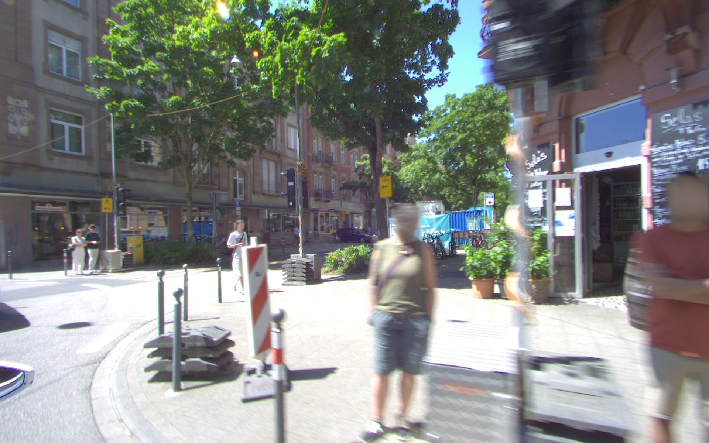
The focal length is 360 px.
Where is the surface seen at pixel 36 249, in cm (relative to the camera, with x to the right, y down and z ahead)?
(-1421, 92, 1619)

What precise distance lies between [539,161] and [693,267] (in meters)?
5.32

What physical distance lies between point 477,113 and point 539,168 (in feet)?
17.5

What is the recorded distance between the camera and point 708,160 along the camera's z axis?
14.2ft

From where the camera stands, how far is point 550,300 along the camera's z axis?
20.3ft

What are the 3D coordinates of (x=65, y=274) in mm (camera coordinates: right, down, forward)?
(-10855, 1648, 13605)

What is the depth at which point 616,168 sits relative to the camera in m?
5.64

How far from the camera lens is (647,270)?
6.12 feet

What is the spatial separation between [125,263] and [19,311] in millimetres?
8286

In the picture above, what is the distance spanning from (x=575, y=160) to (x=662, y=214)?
5.14 m

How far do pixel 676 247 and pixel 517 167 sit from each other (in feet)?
56.0

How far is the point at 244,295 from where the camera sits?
8.66m

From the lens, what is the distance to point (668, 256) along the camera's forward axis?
5.98ft

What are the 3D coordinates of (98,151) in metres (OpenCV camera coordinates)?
(-13.20, -3.79, 18.70)

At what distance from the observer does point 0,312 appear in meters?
5.85

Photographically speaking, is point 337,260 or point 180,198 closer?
point 337,260

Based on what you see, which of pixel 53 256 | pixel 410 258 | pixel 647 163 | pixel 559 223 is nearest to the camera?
pixel 410 258

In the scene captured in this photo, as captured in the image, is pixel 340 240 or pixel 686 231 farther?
pixel 340 240

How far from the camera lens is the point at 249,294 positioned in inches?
347

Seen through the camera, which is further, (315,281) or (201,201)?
(201,201)

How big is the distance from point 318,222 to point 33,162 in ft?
83.9

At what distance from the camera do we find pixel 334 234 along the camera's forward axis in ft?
131

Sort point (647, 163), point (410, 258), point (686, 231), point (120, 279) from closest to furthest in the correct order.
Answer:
1. point (686, 231)
2. point (410, 258)
3. point (647, 163)
4. point (120, 279)
